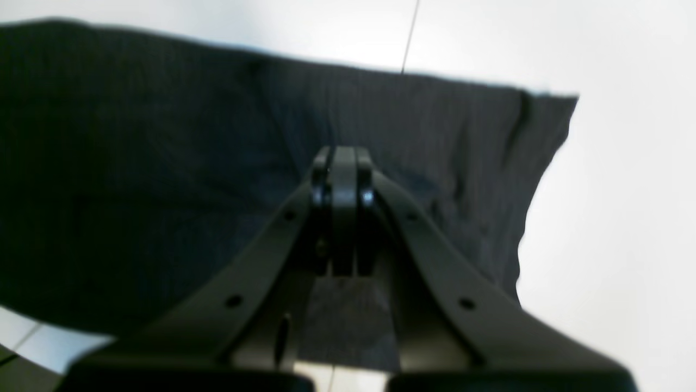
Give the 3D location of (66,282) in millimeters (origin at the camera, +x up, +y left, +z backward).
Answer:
(-55, 178, -186)

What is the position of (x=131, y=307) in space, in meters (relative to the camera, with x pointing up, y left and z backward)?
(-0.072, 0.140, -0.191)

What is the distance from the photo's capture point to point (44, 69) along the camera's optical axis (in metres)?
0.186

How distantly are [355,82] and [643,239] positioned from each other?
0.783 feet

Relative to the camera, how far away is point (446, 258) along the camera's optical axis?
0.226ft

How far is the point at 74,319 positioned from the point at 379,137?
0.745 ft

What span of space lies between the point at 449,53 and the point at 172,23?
0.180 metres

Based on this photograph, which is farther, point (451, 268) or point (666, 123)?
point (666, 123)

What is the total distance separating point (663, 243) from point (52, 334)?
43.2 centimetres

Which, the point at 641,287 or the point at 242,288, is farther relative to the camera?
the point at 641,287

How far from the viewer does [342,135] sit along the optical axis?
0.611ft

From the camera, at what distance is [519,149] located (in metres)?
0.202

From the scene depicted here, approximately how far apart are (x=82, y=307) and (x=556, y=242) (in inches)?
12.73

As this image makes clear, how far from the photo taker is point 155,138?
181mm

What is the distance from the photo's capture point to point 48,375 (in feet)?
0.659

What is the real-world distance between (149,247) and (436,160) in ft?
0.627

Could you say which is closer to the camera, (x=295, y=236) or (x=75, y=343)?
(x=295, y=236)

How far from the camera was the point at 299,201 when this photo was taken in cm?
9.2

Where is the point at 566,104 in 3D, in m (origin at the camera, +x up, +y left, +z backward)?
(0.063, -0.151, -0.204)

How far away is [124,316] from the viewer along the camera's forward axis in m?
0.191

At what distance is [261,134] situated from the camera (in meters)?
0.183
